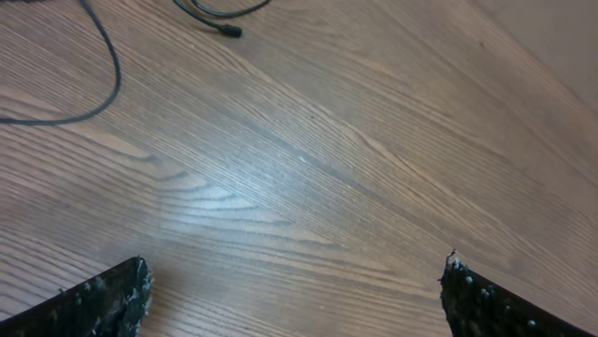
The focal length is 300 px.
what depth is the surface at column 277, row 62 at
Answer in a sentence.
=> The surface at column 277, row 62 appears at a camera distance of 16.1 inches.
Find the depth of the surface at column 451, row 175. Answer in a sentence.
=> Looking through the camera, the surface at column 451, row 175 is about 20.0 inches away.
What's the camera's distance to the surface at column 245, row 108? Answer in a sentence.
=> The camera's distance to the surface at column 245, row 108 comes out to 15.1 inches.
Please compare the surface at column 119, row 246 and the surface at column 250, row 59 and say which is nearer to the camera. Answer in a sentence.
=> Looking at the surface at column 119, row 246 and the surface at column 250, row 59, the camera sits closer to the surface at column 119, row 246.
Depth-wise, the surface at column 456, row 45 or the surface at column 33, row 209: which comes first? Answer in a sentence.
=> In the depth comparison of the surface at column 456, row 45 and the surface at column 33, row 209, the closer one is the surface at column 33, row 209.
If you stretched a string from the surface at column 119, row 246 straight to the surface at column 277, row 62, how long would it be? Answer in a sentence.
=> The surface at column 119, row 246 and the surface at column 277, row 62 sit about 11.5 inches from each other.
